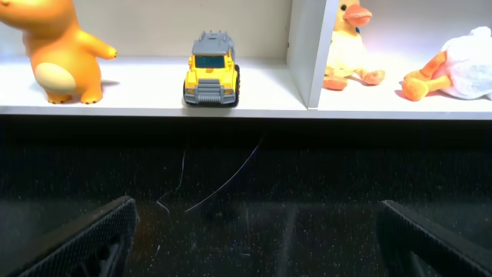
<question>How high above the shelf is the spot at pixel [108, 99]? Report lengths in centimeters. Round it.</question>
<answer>~0 cm.</answer>
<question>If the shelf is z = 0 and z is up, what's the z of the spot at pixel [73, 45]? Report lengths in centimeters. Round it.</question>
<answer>~7 cm.</answer>
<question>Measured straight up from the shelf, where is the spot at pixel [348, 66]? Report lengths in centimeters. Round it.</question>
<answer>~2 cm.</answer>
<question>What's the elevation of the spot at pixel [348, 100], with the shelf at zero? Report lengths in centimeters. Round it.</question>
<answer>~0 cm.</answer>
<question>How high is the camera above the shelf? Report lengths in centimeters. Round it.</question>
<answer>~14 cm.</answer>
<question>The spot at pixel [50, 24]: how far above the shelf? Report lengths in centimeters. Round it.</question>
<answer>~9 cm.</answer>
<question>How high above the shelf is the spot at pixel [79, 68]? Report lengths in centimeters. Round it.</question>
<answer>~4 cm.</answer>
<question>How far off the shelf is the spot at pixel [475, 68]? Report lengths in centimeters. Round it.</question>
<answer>~5 cm.</answer>
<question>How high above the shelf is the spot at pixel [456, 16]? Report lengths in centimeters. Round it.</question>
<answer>~8 cm.</answer>
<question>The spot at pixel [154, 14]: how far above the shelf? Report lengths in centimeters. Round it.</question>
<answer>~7 cm.</answer>
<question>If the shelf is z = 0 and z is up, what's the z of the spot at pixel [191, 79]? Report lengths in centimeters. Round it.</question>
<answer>~4 cm.</answer>
